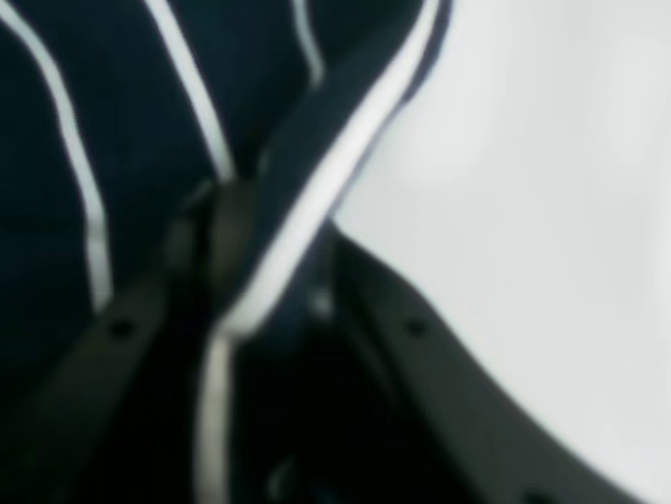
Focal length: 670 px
What is the depth value of the surface at x=443, y=392, in millimeters?
Depth: 73 millimeters.
I want to know how far the surface at x=512, y=503 is from the camera. Use millimeters.
60 millimeters, roughly.
how far away is the surface at x=386, y=301 from the camera in this shot
Use millimeters.
Looks like 89 millimeters.
Can you tell how far the surface at x=401, y=335 is from the camera, in millimeters?
That's 83 millimeters.
